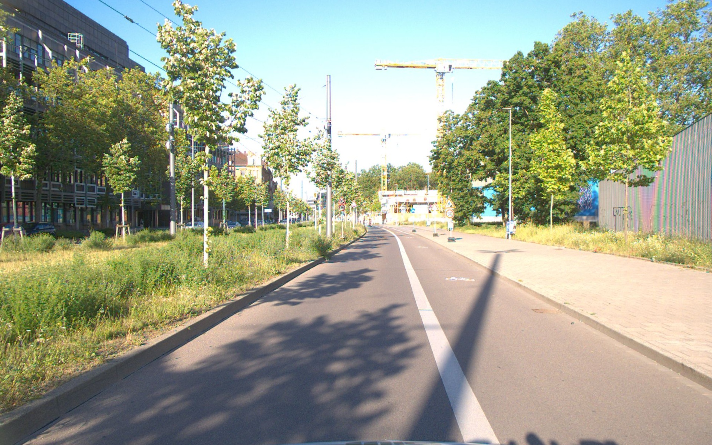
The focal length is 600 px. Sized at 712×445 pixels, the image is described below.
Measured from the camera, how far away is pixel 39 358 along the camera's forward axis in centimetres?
549

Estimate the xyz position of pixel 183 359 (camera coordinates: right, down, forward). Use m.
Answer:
(-1.95, 1.47, 6.56)

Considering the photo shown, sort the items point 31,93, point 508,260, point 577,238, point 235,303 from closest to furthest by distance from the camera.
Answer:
1. point 235,303
2. point 508,260
3. point 577,238
4. point 31,93

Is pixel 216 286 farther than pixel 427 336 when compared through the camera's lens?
Yes

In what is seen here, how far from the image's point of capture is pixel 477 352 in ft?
23.3

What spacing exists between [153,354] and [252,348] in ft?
3.95

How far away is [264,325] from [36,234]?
20542 millimetres

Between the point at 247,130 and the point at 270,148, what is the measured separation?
9372 millimetres

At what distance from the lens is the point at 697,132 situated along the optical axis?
31.4 m

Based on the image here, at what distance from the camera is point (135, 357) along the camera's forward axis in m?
5.92

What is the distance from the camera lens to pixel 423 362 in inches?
259

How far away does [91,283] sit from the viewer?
929 centimetres

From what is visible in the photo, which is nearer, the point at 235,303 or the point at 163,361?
the point at 163,361

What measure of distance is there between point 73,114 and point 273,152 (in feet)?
127

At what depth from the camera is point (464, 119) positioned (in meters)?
70.2

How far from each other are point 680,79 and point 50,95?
61.2 metres

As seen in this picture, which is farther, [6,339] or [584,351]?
[584,351]

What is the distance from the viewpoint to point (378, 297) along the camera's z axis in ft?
38.9

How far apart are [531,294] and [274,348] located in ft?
24.6

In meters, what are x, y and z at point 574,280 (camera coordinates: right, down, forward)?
(5.09, 1.41, 14.33)

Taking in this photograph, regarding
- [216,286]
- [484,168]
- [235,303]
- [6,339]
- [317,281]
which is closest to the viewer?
[6,339]

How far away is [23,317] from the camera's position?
678cm

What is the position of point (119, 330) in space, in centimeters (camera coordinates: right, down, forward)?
(-286, 126, 707)
